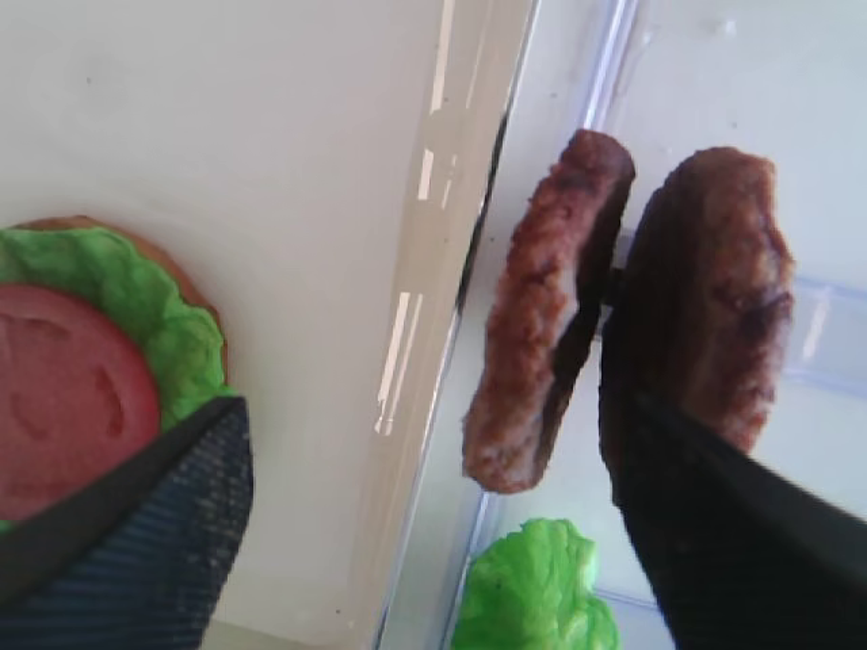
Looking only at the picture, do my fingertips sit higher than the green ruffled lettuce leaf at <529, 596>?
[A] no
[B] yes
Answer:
B
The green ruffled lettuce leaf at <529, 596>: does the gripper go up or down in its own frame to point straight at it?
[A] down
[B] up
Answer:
A
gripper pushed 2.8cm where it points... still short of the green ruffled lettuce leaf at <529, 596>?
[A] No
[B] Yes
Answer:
B
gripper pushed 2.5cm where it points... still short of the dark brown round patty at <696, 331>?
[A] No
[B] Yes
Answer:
A
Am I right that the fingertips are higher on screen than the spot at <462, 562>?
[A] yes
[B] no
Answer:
A
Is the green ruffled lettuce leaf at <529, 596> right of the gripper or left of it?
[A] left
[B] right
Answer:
B
